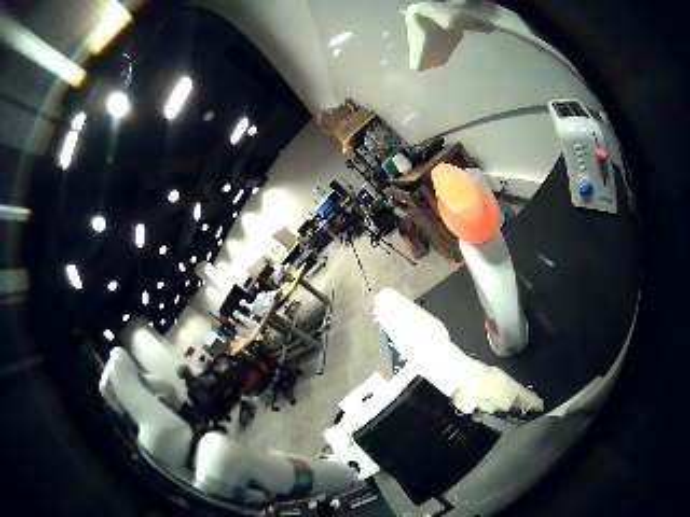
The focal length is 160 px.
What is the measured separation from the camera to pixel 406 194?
40.39 inches

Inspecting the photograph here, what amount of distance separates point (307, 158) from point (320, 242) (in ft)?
10.09

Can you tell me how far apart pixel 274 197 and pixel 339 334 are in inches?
220.64

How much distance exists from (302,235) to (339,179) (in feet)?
8.02

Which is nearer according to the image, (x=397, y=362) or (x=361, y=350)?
(x=397, y=362)

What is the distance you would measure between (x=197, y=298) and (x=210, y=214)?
15.412 ft

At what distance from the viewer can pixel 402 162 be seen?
1.03 metres

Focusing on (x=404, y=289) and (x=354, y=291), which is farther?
(x=354, y=291)

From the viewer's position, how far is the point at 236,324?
139.9 centimetres

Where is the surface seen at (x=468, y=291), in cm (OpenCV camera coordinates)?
(27.1, 7.9, 29.1)

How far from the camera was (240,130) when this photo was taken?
2.52 metres

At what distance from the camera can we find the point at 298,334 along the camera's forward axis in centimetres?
165.4

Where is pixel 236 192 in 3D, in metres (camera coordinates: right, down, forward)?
(-3.762, -2.216, 4.894)

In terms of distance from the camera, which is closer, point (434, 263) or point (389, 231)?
point (434, 263)

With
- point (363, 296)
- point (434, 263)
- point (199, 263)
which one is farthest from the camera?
point (199, 263)

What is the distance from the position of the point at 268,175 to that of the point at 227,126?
2.93 m

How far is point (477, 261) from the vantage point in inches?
4.26

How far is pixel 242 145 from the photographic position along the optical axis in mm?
3474

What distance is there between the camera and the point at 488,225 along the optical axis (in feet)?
0.25

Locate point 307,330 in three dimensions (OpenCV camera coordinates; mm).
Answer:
(-561, 1194, 2413)

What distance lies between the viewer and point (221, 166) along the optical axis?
11.166 ft

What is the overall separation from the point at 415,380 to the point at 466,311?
0.17 metres

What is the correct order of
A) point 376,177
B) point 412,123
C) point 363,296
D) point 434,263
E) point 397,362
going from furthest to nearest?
point 376,177 → point 363,296 → point 434,263 → point 412,123 → point 397,362
